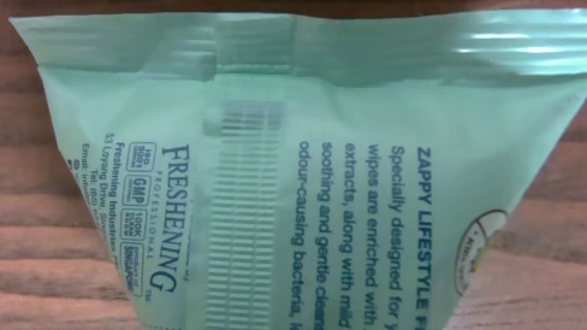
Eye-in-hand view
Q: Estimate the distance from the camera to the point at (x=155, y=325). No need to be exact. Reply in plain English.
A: 5 cm or so.
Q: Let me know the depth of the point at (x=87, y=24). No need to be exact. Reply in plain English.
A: That's 7 cm.
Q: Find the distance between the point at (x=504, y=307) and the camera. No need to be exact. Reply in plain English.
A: About 11 cm from the camera.
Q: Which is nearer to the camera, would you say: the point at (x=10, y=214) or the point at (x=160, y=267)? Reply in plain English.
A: The point at (x=160, y=267) is the nearer one.
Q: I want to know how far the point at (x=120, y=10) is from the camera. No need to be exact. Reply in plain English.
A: Maybe 8 cm.
